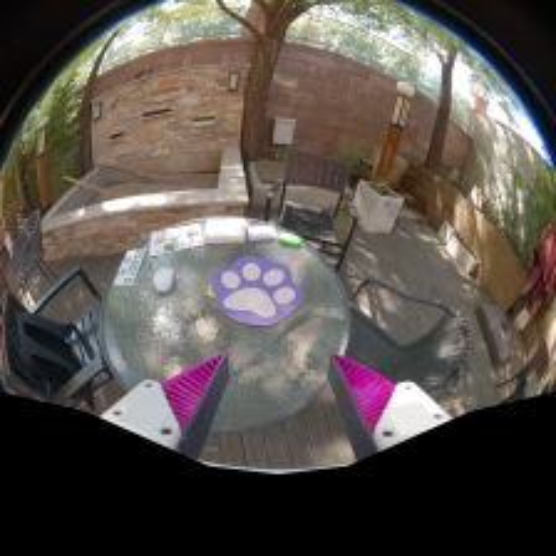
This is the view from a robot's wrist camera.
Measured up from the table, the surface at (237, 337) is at 0.0 cm.
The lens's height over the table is 49.1 cm.
